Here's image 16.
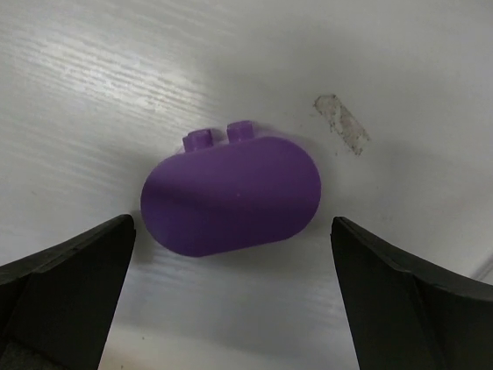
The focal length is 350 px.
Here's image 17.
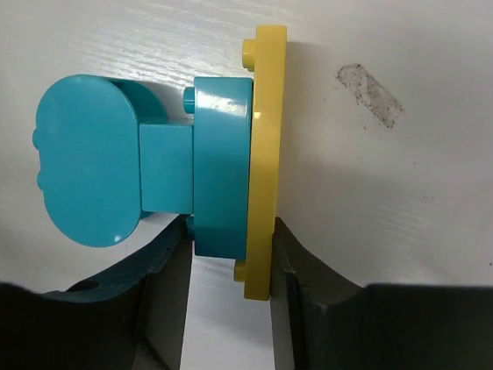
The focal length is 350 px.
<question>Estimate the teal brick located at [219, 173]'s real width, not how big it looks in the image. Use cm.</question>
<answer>About 1.9cm across.</answer>
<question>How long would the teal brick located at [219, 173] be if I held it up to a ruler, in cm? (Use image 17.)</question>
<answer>About 6.2cm, I think.</answer>
